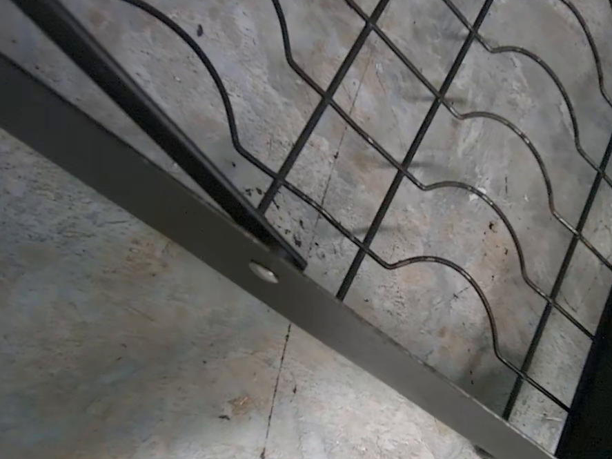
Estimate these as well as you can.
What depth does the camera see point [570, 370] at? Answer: about 217 mm
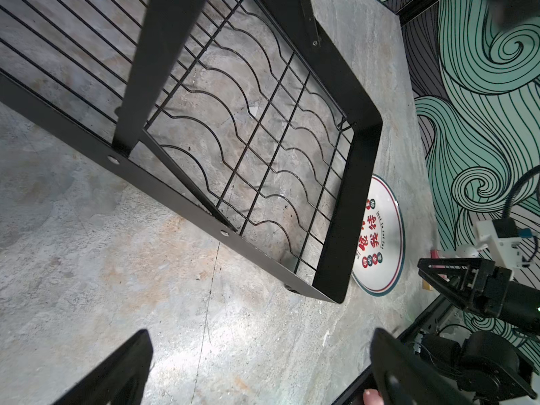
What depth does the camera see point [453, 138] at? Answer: about 648 mm
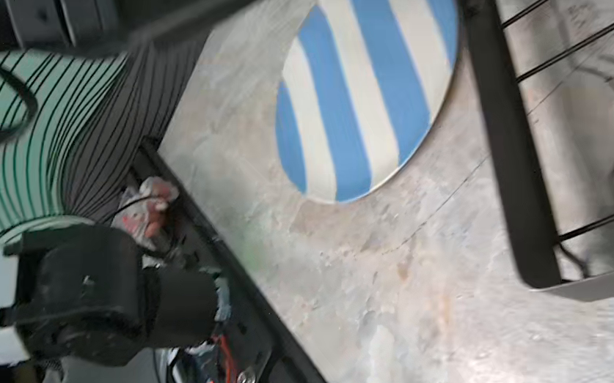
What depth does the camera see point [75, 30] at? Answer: about 170 mm
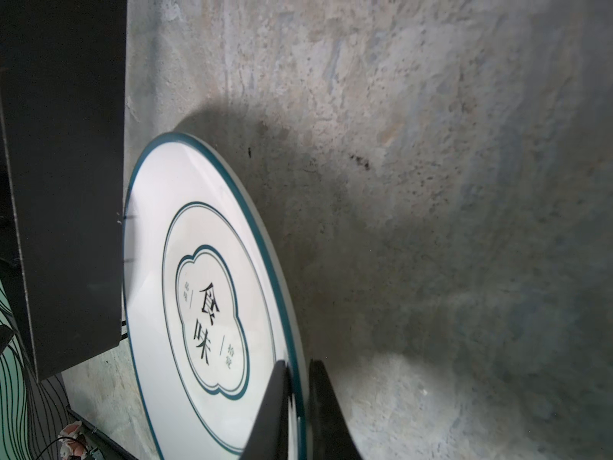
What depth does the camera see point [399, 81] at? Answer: about 85 mm
